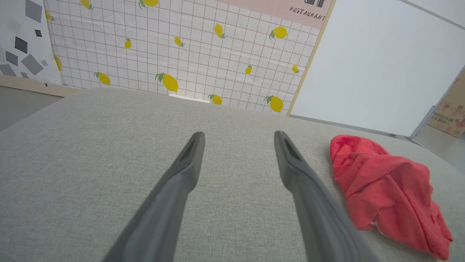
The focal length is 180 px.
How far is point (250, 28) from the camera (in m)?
0.802
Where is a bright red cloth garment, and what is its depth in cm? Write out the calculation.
Pixel: (383, 181)
Endpoints: (378, 228), (405, 158)
Size in the image = √((405 − 378)² + (228 − 158)²) = 75 px
True size ≈ 9.4 cm
Depth = focal length × true size / size in the image = 180 × 9.4 / 75 = 22.6 cm
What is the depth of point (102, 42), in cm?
81.4
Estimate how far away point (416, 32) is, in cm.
93.7
